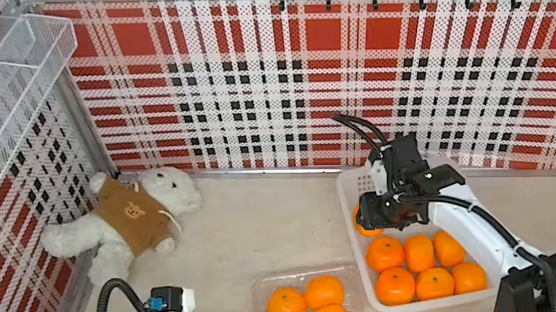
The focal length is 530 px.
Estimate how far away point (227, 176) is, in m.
1.289
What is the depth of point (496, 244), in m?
0.686
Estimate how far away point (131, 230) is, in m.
1.039
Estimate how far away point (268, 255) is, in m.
1.092
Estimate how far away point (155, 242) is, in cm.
105.4
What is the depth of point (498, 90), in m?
1.128
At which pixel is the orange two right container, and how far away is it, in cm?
(395, 286), 97.5 cm
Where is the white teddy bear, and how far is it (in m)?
(127, 218), 1.052 m
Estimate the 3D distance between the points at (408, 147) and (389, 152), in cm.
3.2
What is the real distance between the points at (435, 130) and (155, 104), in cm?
62.4
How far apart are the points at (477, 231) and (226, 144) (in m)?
0.723
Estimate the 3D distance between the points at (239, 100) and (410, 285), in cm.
53.7
